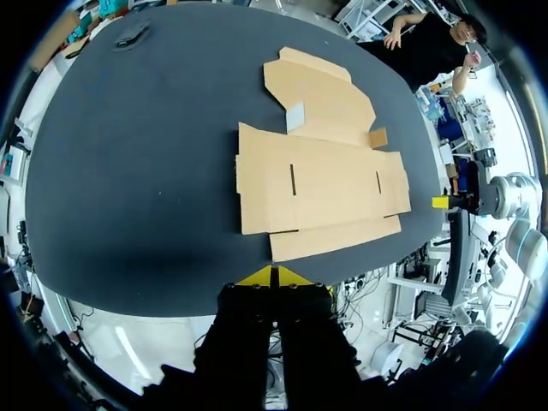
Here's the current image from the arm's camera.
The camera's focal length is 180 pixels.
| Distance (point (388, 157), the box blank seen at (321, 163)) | 19.6 cm. |
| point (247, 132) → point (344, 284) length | 125.2 cm. |
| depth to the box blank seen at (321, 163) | 26.8 cm. |
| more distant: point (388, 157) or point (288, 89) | Point (388, 157). |
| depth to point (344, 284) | 112.3 cm. |
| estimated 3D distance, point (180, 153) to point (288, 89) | 20.3 cm. |
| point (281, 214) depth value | 23.5 cm. |
